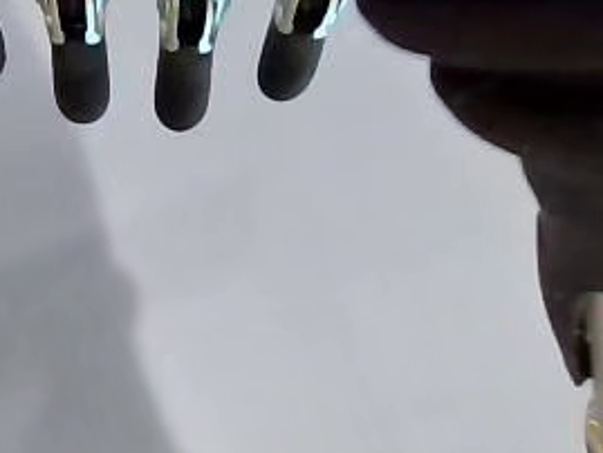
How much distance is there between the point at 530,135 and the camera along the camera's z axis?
0.072m

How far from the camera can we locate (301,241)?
522 millimetres

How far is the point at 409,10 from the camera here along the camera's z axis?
70mm

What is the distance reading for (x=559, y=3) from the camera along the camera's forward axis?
59 mm

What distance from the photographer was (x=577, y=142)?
0.069 m

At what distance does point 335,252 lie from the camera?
20.93 inches

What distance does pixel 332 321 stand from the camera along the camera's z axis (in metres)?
0.522

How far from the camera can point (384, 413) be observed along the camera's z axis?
1.726 ft

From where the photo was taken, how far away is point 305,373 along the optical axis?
19.96 inches
